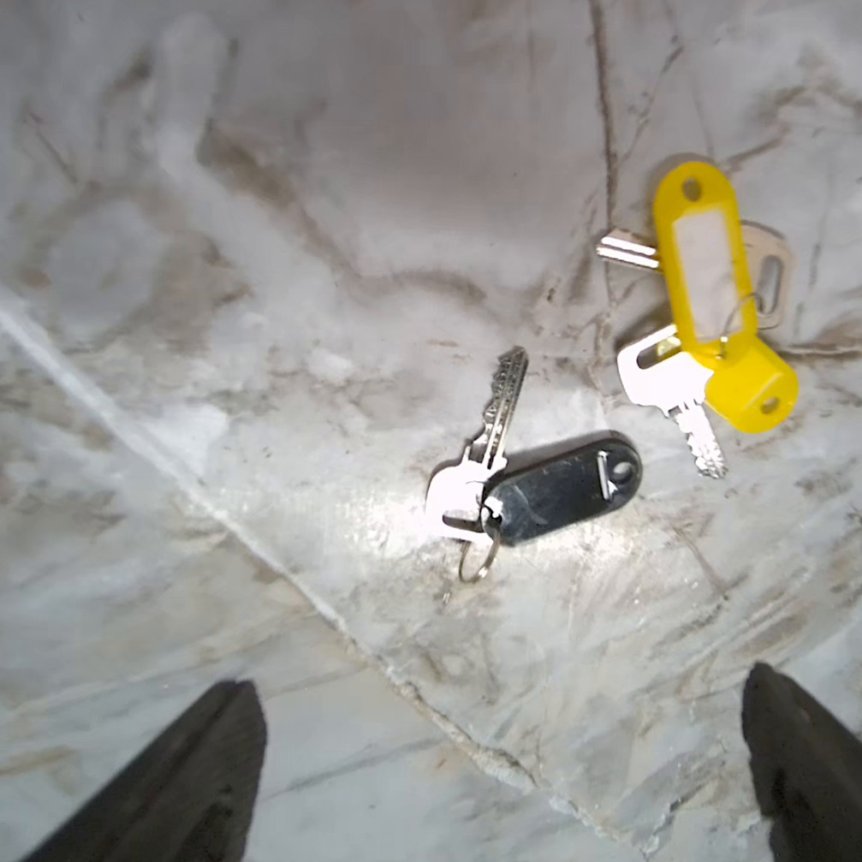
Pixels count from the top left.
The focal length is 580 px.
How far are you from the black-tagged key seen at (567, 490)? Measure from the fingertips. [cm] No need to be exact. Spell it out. Eight centimetres
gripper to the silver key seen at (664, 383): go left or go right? Right
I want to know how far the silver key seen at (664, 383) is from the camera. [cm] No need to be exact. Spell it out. Sixteen centimetres
